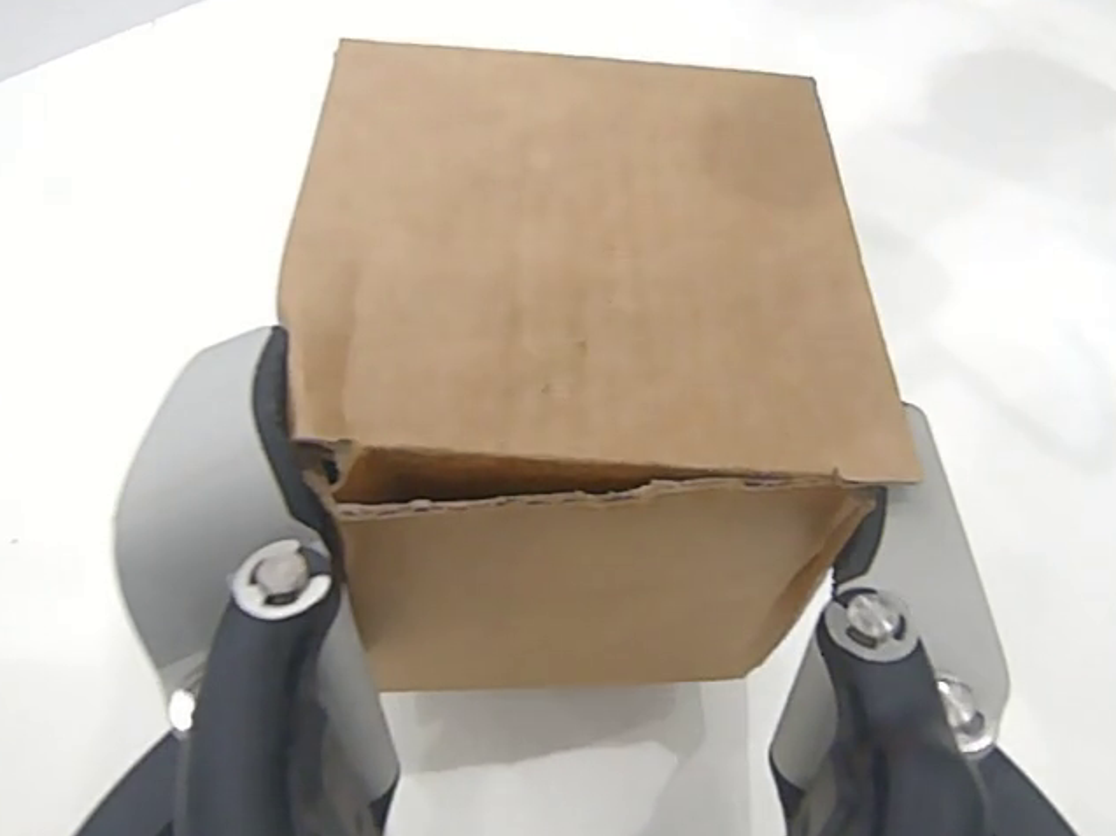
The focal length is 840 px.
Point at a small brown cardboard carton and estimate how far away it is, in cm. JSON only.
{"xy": [600, 418], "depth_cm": 10.2}
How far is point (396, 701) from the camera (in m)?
0.177
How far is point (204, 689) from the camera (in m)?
0.079
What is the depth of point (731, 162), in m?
0.129
